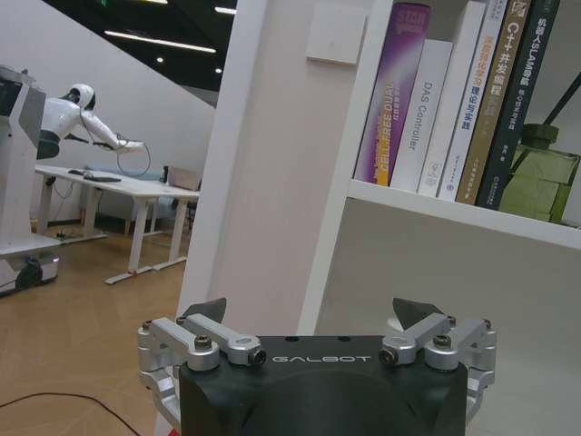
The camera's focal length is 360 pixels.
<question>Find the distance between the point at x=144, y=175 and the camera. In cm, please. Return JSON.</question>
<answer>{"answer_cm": 409.1}</answer>
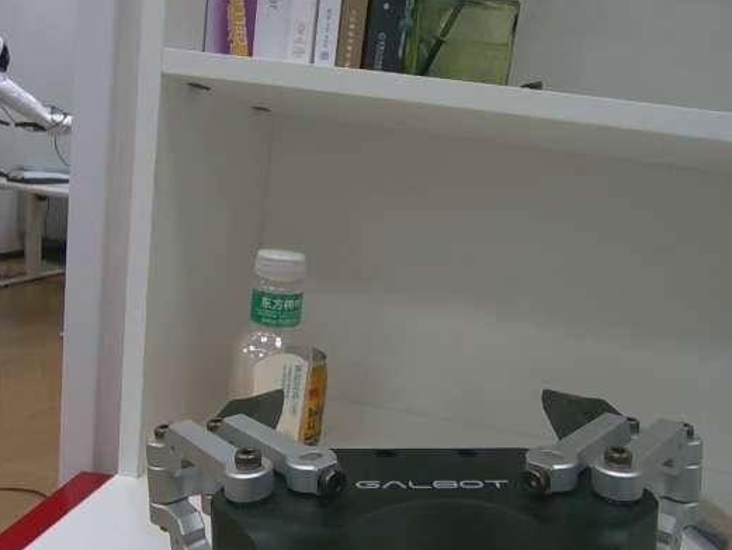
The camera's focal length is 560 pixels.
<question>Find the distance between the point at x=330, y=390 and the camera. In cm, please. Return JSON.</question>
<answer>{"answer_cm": 68.1}</answer>
